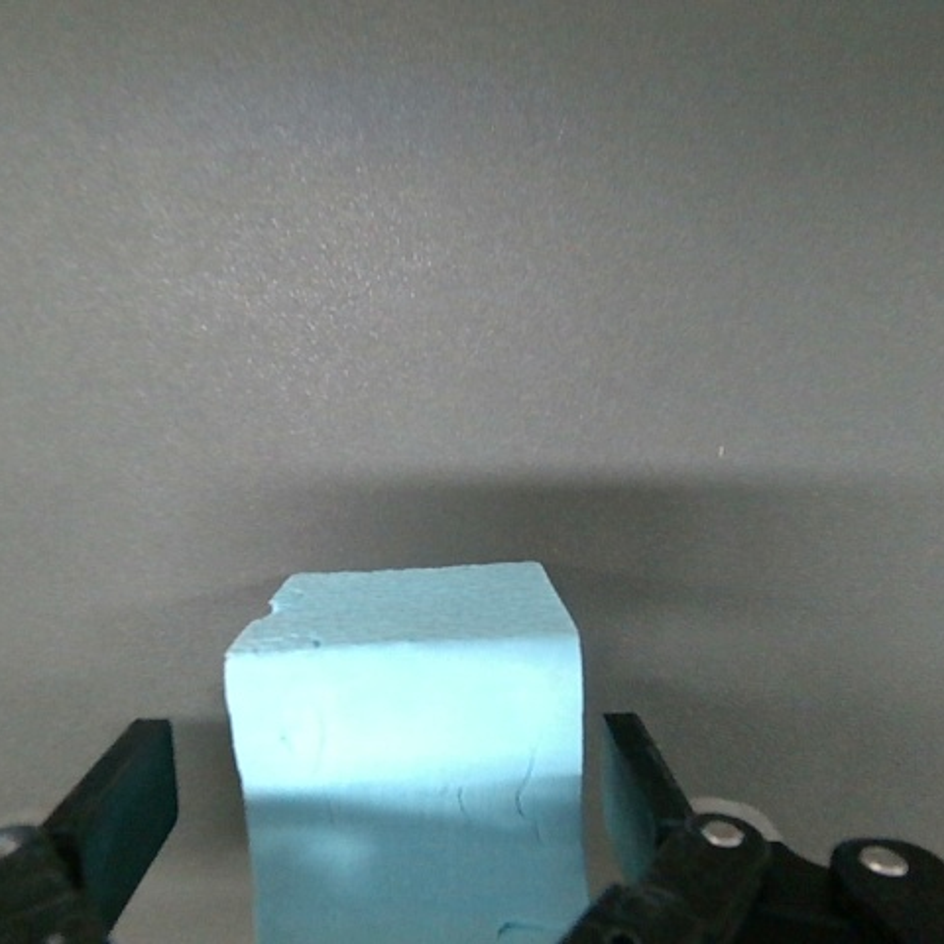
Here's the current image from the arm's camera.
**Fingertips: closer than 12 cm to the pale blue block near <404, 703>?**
Yep.

